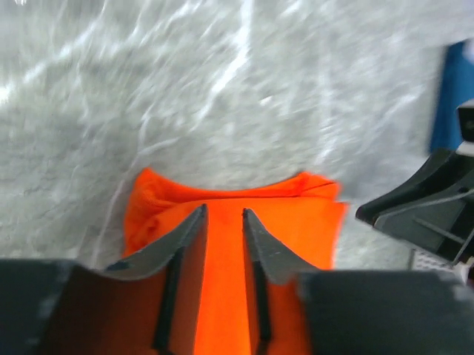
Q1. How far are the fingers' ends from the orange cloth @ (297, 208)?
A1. about 15 centimeters

